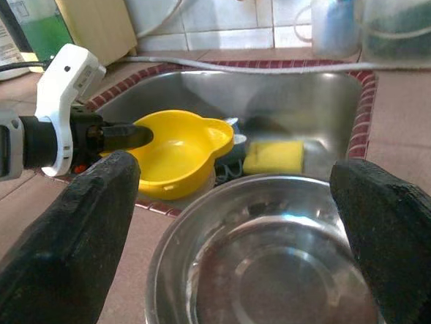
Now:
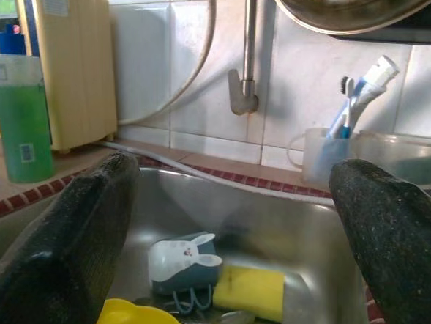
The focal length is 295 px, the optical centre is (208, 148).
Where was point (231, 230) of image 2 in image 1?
[254, 113]
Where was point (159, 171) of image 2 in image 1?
[182, 73]
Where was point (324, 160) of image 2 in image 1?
[330, 28]
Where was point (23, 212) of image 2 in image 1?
hidden
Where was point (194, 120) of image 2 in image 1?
[204, 17]
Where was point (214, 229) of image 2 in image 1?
[238, 114]
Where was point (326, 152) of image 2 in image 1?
[331, 19]
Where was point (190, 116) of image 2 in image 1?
[200, 13]
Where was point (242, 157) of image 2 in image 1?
[256, 44]
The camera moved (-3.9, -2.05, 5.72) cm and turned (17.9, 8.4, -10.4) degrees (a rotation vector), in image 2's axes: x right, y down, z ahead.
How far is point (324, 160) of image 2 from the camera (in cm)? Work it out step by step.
Same point in image 1: (330, 28)
Lens distortion: small
Without the rotation = (330, 28) rotated by (-17.9, -8.4, 10.4) degrees = (286, 146)
Disparity in x = 286 - 324 = -38 px
Pixels from centre = 286 - 208 = 78 px
Depth = (focal length * move right - pixels from centre * move ahead) / disparity = (295 * (-3.9) - 78 * 5.72) / (-38) = (-1150.5 - 446.16) / (-38) = -1596.66 / (-38) = 42.0 cm
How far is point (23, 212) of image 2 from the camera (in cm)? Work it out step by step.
Same point in image 1: hidden, so can't triangulate
Depth ~ 37.0 cm
